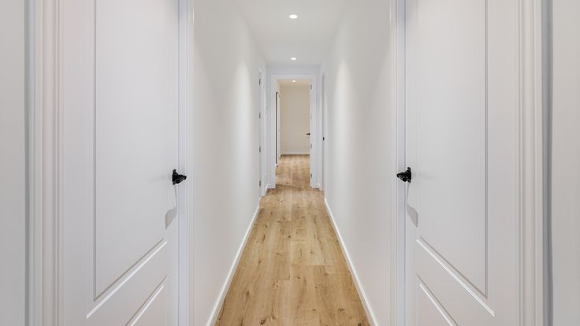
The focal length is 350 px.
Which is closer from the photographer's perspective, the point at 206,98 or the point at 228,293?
the point at 206,98

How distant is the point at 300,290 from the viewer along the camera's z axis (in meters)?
2.66

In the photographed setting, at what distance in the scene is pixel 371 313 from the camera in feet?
7.06

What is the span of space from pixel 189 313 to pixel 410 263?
104 cm

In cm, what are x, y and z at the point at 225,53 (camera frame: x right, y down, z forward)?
(-48, -82, 260)

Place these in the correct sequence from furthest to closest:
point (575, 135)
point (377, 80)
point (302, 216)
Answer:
1. point (302, 216)
2. point (377, 80)
3. point (575, 135)

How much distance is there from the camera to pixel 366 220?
7.64 feet

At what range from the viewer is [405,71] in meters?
1.53

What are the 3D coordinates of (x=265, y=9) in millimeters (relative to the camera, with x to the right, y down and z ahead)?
(-232, -1477, 3365)

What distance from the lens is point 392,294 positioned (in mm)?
1633

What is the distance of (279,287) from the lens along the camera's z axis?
2.70m

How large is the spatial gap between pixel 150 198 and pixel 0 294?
0.67 meters

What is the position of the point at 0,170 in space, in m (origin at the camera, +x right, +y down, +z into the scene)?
(-0.46, 0.01, 0.55)

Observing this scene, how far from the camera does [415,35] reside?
1.41 meters

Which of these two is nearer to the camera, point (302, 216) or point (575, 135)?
point (575, 135)

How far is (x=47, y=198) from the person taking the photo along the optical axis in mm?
656

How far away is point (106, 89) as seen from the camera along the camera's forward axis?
90 centimetres

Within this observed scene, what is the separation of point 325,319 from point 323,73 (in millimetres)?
4531

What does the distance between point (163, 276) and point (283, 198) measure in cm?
460

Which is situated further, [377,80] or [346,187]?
[346,187]

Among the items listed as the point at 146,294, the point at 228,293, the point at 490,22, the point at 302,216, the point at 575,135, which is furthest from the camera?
the point at 302,216

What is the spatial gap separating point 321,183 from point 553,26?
6058mm

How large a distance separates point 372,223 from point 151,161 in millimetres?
1400
